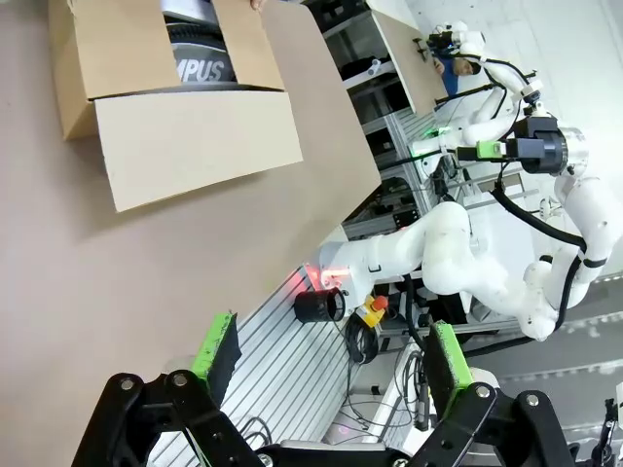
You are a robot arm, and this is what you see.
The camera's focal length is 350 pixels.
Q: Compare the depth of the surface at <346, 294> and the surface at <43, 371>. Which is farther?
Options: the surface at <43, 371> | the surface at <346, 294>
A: the surface at <346, 294>
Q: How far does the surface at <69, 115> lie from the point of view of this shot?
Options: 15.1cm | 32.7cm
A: 32.7cm
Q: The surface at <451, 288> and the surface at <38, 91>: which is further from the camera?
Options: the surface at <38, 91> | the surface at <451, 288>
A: the surface at <451, 288>
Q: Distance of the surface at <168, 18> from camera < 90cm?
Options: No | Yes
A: Yes
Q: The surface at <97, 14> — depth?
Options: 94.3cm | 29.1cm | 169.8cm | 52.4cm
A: 29.1cm
